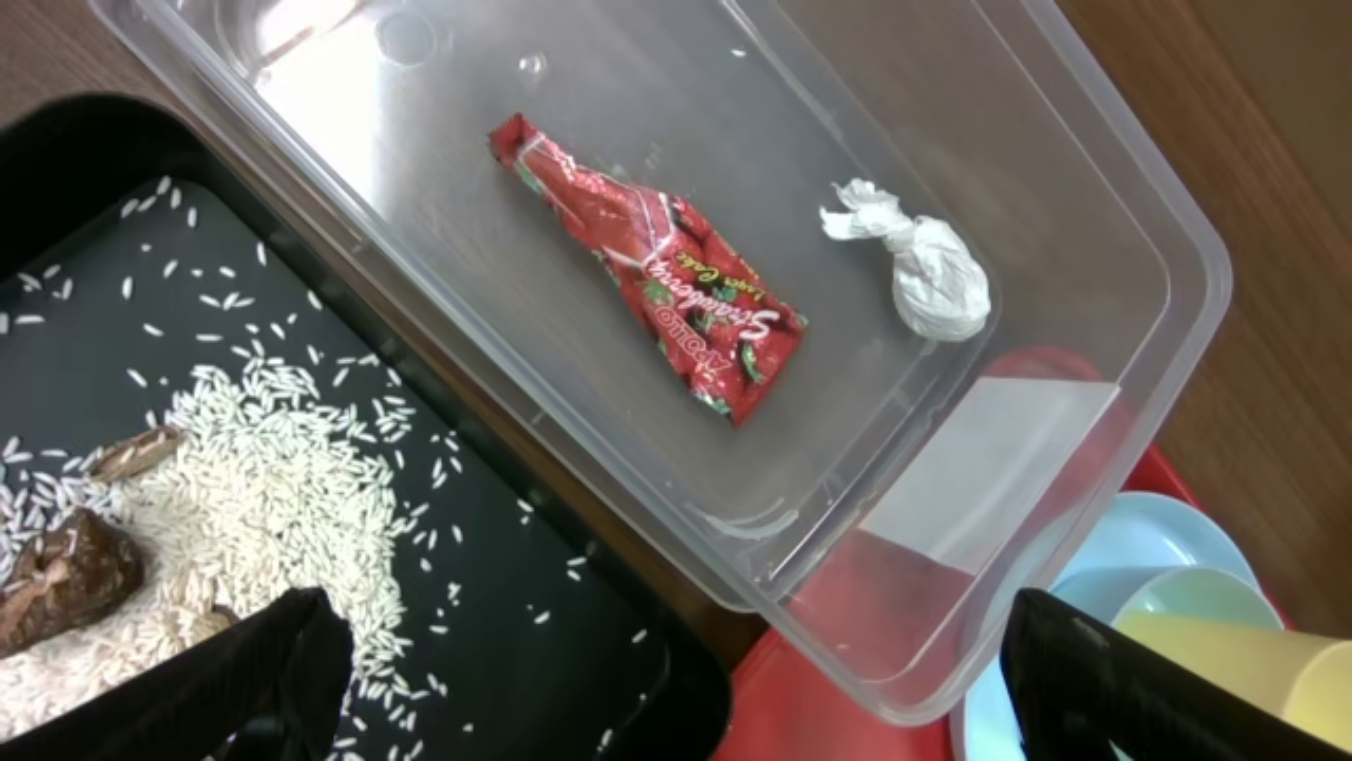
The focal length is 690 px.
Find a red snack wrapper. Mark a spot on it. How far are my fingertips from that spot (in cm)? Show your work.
Where the fingertips would meet: at (669, 625), depth: about 9.5 cm
Red snack wrapper: at (725, 328), depth: about 26.0 cm
Ahead = object depth - fingertip depth = 26.0 - 9.5 = 16.5 cm
Right of the fingertips: about 2.0 cm
Down from the fingertips: about -5.4 cm
Total distance = sqrt(ahead^2 + right^2 + down^2) = sqrt(16.5^2 + 2.0^2 + (-5.4)^2) = 17.5 cm
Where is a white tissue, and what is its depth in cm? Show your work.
Location: (941, 288)
Edge pixels: (849, 185), (977, 331)
Apparent span = sqrt((977 - 849)^2 + (331 - 185)^2) = 194 px
Real span: about 7.8 cm
Depth = focal length * real span / apparent span = 690 * 7.8 / 194 = 27.7 cm
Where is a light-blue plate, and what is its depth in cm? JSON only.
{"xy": [1152, 531], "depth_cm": 32.7}
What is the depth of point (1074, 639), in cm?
7.9
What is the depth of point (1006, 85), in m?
0.229
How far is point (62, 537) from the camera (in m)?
0.189
